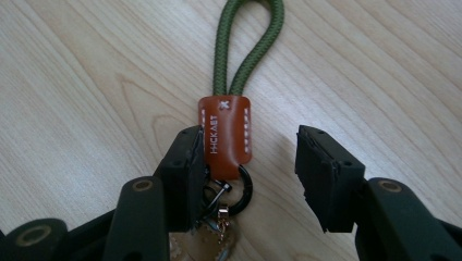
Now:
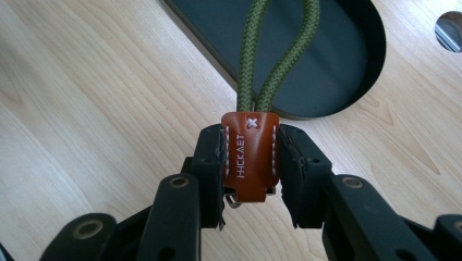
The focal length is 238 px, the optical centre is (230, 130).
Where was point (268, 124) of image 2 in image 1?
moved
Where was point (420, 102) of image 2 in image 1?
out of view
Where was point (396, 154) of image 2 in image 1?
out of view
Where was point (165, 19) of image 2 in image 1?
out of view
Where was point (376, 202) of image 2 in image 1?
on the gripper
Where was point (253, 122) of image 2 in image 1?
moved
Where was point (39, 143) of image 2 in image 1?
out of view
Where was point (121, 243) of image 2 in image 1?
on the gripper
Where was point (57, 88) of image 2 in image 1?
out of view
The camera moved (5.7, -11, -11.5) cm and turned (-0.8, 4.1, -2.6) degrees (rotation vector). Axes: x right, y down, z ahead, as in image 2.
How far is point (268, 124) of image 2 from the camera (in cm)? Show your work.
Match in image 1: it moved, so can't triangulate
Estimated depth ≈ 9.8 cm
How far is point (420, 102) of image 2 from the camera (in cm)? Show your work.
Match in image 1: out of view, so can't triangulate
Estimated depth ≈ 25.8 cm
